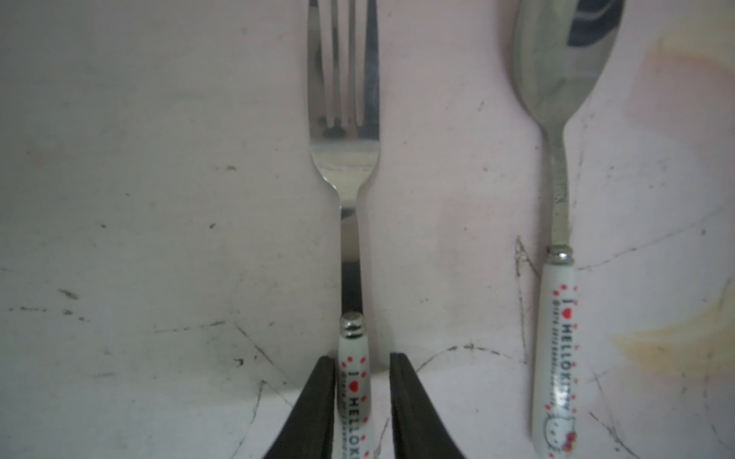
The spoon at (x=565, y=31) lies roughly 12.3 cm from the fingertips.
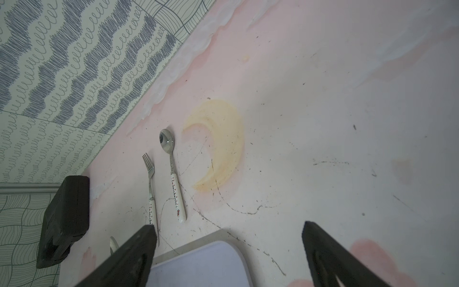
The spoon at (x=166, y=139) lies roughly 27.2 cm from the fingertips.
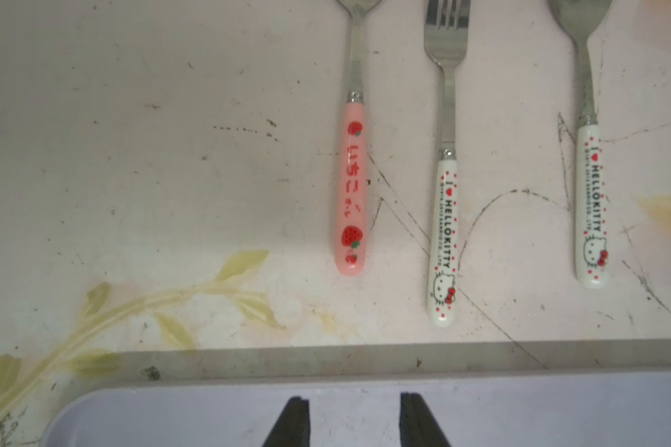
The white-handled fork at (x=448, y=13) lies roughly 18.4 cm from the fingertips.
